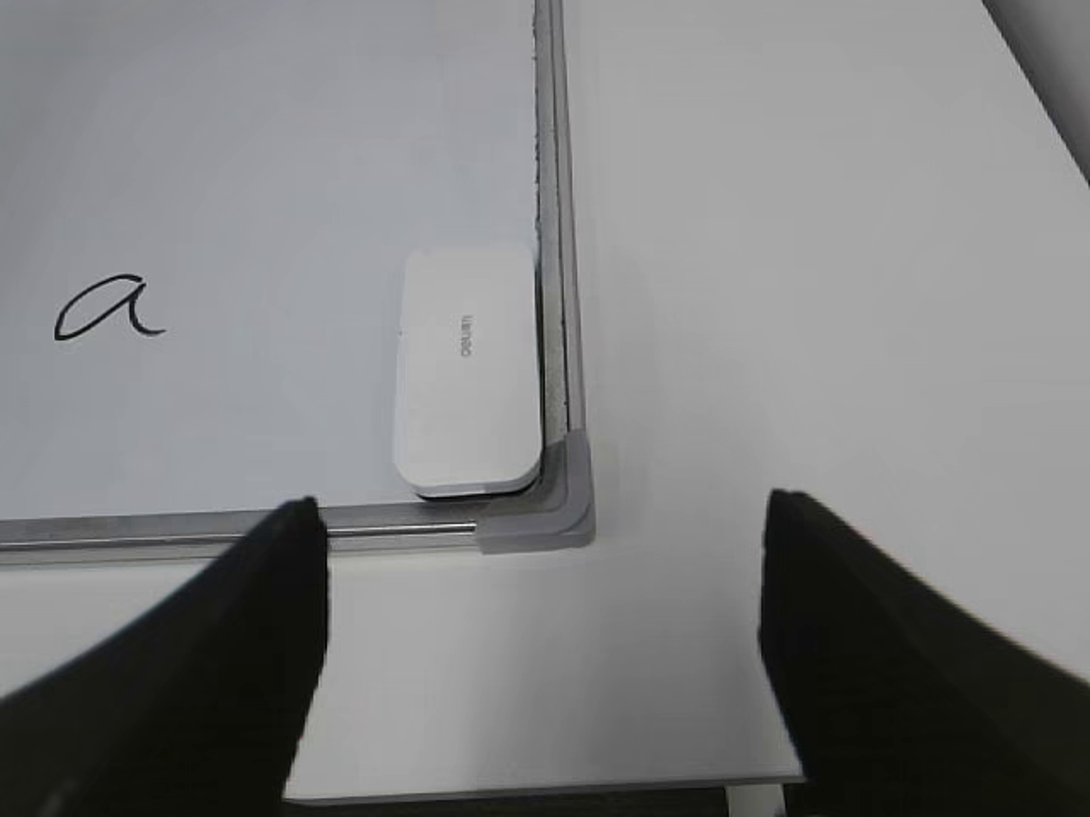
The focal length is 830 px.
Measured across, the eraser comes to 6.1 cm.
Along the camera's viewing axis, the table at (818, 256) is 42.4 cm out.
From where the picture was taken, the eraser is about 35.8 cm away.
